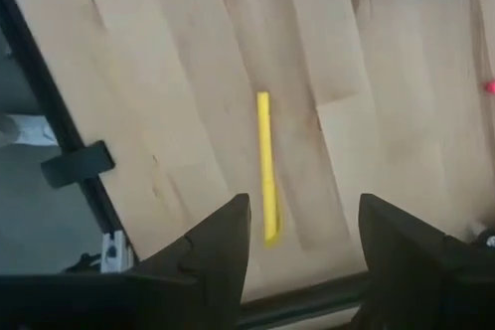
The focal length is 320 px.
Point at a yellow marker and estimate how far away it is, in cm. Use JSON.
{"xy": [267, 166], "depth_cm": 27.5}
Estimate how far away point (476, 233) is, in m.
0.295
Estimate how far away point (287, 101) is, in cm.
26.4
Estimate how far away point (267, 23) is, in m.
0.248
